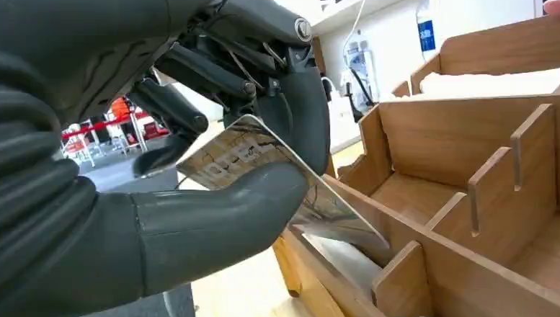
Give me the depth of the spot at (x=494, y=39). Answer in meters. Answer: 0.181
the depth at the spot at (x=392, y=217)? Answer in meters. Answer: 0.116
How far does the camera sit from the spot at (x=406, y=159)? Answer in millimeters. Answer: 208
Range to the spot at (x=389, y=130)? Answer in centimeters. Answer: 21.1
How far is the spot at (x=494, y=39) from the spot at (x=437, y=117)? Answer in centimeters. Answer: 6.3
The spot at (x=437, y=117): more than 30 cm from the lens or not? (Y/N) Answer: N.
